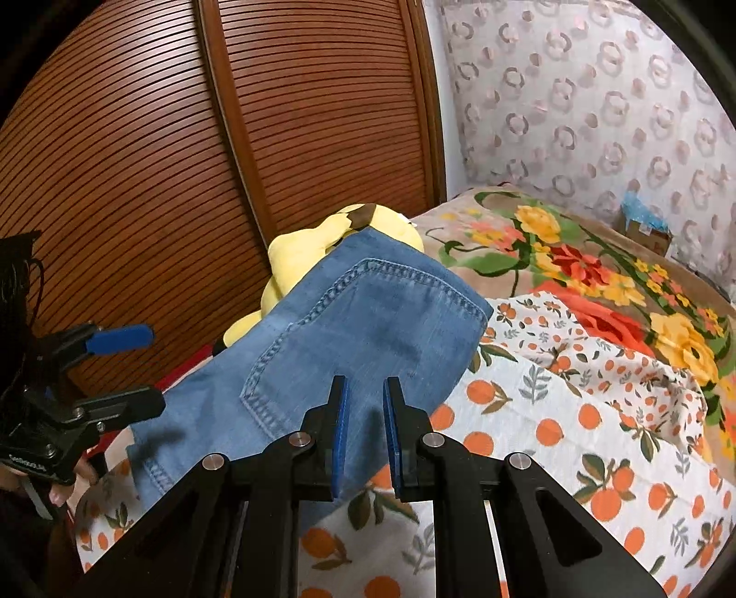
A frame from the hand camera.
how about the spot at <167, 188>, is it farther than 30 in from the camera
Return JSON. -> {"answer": false}
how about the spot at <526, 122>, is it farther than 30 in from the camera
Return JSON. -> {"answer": true}
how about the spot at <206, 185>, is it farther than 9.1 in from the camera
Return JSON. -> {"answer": true}
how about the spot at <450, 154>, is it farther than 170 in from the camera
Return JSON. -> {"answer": false}
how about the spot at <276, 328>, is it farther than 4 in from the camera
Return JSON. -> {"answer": true}
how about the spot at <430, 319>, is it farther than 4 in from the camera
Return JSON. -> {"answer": true}
